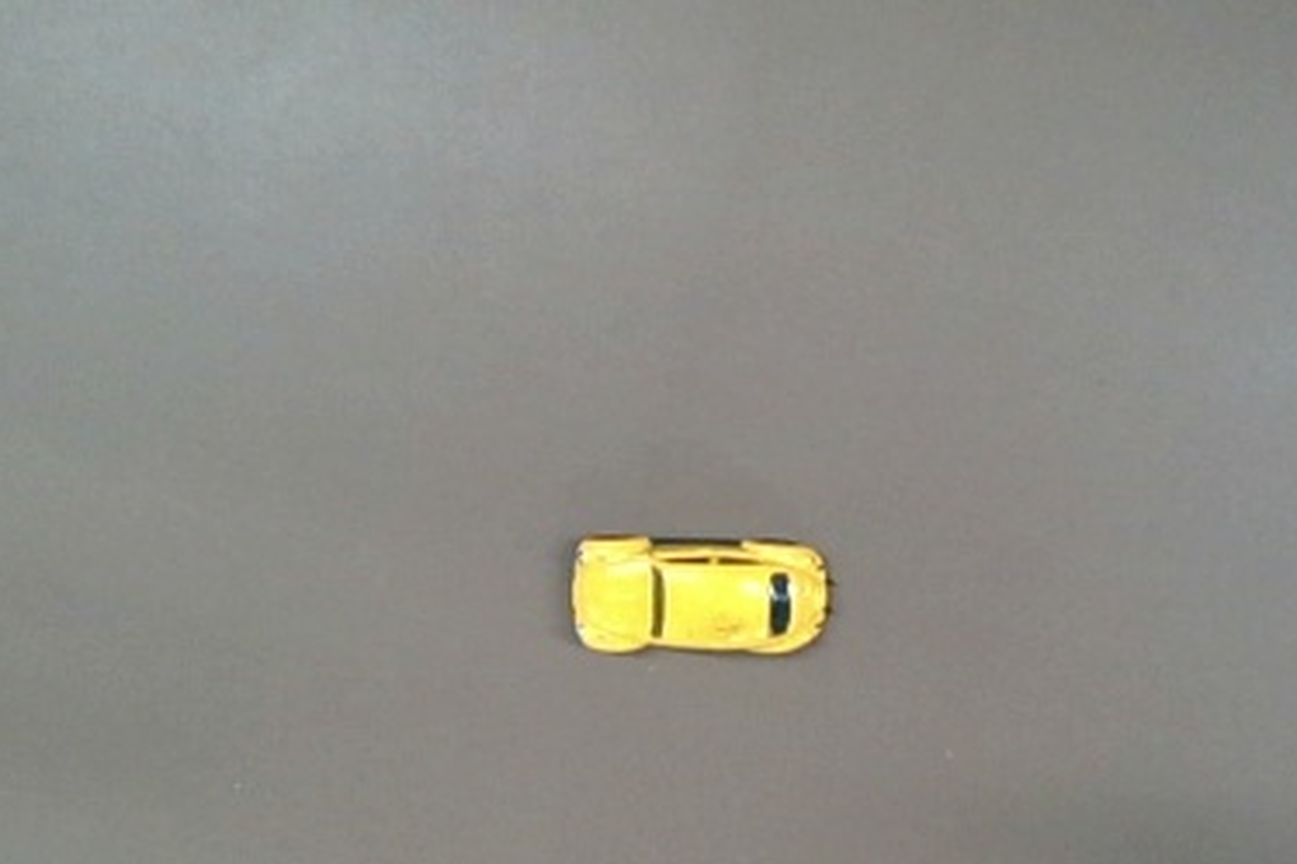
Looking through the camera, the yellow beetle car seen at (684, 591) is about 21.4 in away.
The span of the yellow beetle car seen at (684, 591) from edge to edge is 1.7 in.
